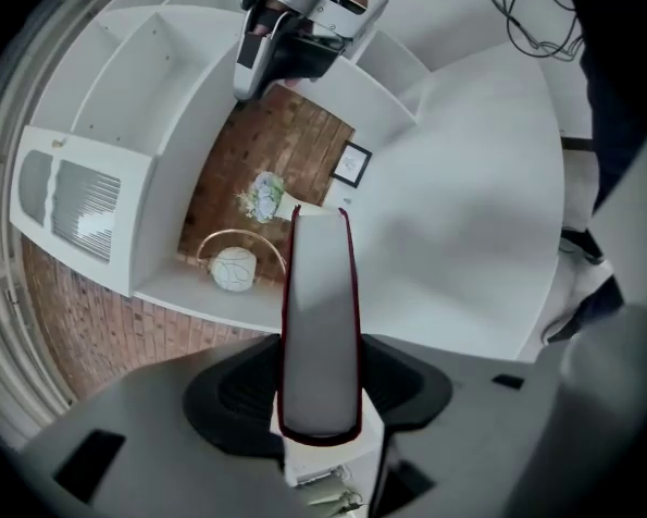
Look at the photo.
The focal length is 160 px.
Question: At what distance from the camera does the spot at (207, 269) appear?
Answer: 19.3 inches

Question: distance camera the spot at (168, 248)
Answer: 14.8 inches

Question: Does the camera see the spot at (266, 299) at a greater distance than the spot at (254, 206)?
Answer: yes

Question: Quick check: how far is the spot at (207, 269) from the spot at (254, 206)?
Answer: 11.7 inches

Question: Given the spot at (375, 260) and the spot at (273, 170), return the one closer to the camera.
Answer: the spot at (375, 260)

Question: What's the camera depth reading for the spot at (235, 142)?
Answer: 18.2 inches

